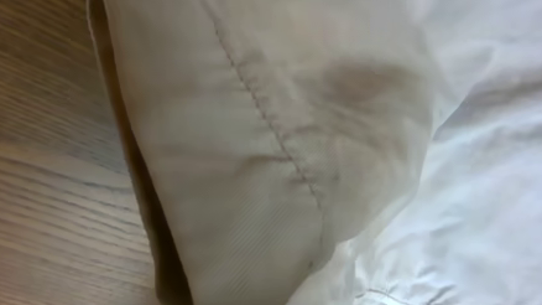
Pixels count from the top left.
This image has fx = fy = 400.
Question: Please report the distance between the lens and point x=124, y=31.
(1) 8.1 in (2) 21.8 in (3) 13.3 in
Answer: 1

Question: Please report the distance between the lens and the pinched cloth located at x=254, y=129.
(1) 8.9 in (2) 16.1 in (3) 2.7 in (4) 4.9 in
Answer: 1

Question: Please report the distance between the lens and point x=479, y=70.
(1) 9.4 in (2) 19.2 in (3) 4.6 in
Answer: 1

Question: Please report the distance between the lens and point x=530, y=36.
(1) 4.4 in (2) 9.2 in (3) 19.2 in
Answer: 2

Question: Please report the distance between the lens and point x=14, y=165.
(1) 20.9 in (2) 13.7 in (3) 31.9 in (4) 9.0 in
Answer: 4

